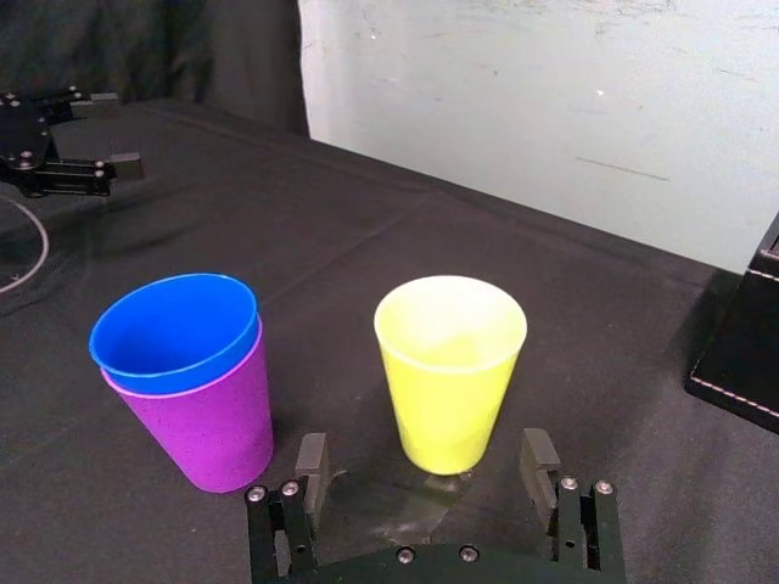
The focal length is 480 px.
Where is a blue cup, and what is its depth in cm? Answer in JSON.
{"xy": [179, 331], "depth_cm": 22.3}
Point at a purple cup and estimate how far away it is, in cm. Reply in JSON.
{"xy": [212, 426], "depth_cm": 19.0}
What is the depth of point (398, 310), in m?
0.218
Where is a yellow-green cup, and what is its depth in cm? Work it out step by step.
Pixel: (450, 331)
Endpoints: (439, 276), (481, 456)
Span in pixels = √((481 − 439)² + (456 − 276)²) = 185 px
Physical span ≈ 8.9 cm
Depth = focal length × physical span ÷ span in pixels = 480 × 8.9 ÷ 185 = 23.1 cm
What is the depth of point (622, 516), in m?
0.217
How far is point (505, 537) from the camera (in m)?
0.211
